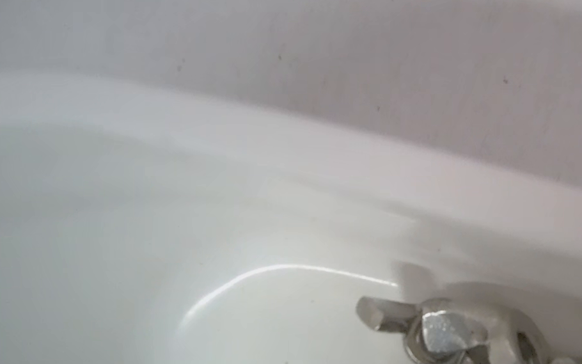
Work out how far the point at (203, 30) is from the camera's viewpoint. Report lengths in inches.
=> The point at (203, 30) sits about 5 inches away.
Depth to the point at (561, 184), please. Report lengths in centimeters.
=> About 9 centimeters from the camera.
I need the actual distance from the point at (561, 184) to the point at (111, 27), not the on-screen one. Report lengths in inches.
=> It's about 5 inches.
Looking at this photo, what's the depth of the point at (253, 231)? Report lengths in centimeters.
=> 11 centimeters or so.
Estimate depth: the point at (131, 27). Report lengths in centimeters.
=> It's 14 centimeters away.
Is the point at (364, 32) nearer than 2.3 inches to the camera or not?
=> No.
